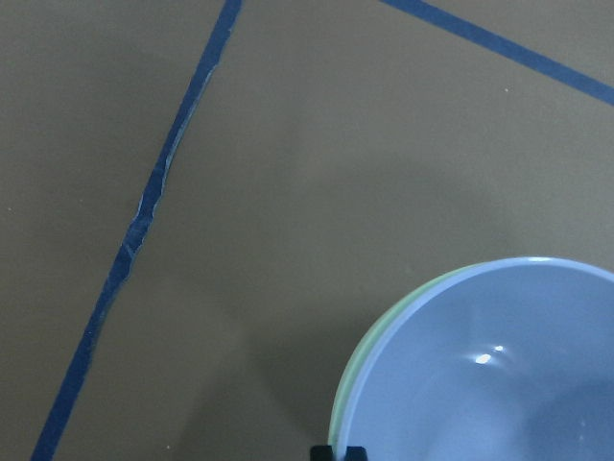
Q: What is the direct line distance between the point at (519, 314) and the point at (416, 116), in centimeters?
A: Around 11.6 cm
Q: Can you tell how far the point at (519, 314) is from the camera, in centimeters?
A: Around 19.2 cm
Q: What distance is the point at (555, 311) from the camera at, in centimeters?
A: Around 18.9 cm
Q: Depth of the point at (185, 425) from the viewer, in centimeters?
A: Around 23.0 cm
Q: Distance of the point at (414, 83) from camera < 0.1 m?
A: Nope
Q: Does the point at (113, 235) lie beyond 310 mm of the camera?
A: Nope
